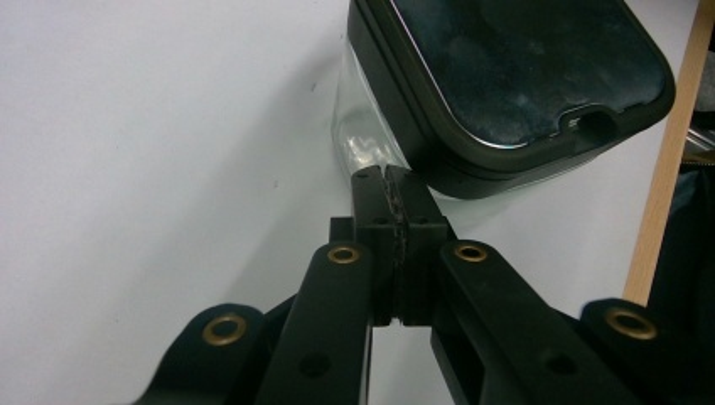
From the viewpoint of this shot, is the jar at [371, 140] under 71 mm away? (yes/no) No.
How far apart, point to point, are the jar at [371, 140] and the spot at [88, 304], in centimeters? 12.3 cm.
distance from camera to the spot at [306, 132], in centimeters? 17.2 cm.
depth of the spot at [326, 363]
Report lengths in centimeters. 5.2 cm.
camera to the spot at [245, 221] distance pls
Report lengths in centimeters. 15.4 cm.
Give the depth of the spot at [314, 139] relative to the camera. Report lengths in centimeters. 17.2 cm.
